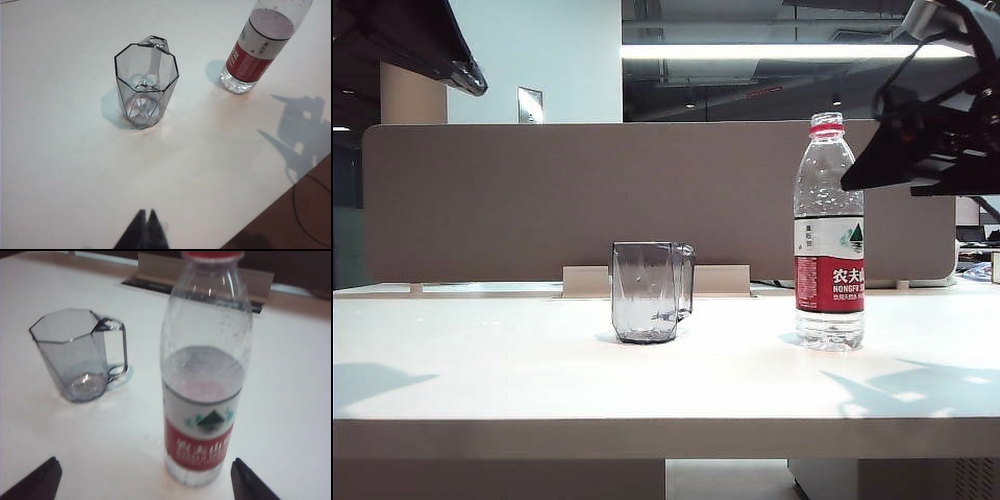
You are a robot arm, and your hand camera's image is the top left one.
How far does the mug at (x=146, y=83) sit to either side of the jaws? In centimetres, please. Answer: left: 3.2 centimetres
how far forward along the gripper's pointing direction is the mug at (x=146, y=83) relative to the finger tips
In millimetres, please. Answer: 298 millimetres
